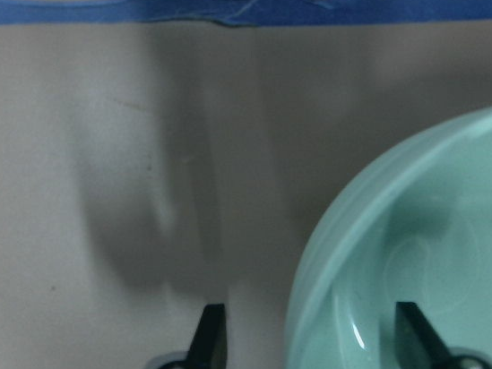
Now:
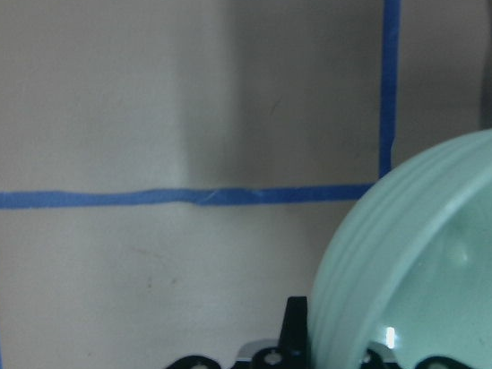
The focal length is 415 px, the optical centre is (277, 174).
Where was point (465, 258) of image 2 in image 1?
out of view
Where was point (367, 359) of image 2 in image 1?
on the gripper
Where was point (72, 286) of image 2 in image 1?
[13, 170]
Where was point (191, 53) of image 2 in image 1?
out of view
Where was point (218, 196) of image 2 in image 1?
[258, 9]
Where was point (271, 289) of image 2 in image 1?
[345, 172]
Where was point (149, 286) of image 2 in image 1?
[147, 168]
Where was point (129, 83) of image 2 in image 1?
out of view
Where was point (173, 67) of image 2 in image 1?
out of view
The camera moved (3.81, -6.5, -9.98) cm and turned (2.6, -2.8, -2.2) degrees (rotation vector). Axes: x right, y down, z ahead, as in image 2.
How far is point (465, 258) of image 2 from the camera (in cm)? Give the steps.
Same point in image 1: out of view, so can't triangulate
Estimated depth ≈ 17.3 cm
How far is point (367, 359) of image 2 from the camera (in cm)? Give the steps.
Same point in image 1: it moves with the camera, so can't triangulate
Estimated depth ≈ 11.2 cm
